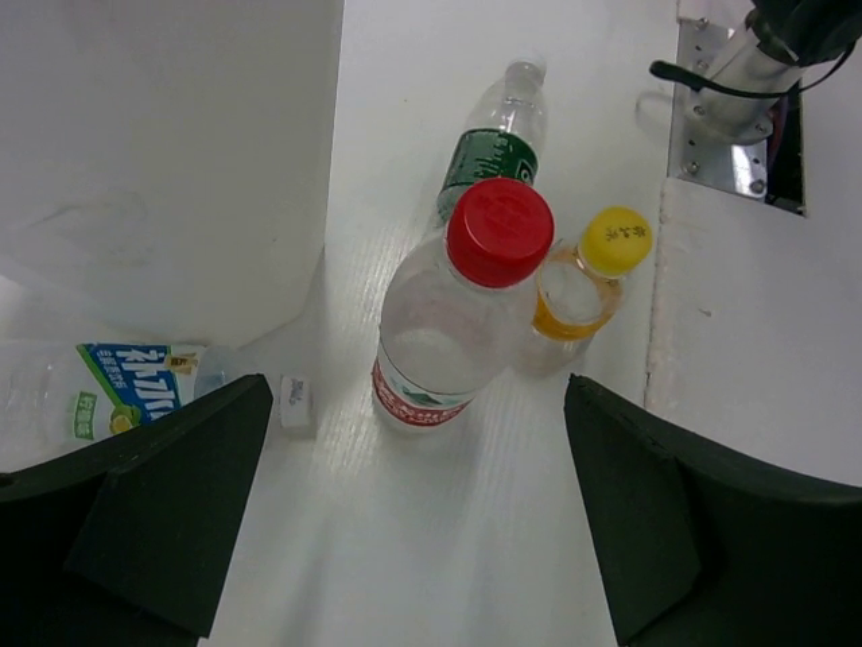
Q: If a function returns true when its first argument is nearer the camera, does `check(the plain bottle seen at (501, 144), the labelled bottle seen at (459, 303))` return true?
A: no
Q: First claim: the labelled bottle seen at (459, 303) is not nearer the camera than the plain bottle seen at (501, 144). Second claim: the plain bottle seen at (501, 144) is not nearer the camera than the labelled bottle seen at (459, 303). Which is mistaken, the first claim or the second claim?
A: the first claim
